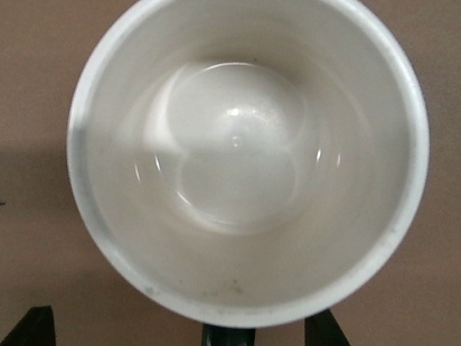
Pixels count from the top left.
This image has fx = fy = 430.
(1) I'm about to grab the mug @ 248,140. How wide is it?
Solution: 10.1cm
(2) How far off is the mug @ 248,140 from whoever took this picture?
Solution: 19.7cm
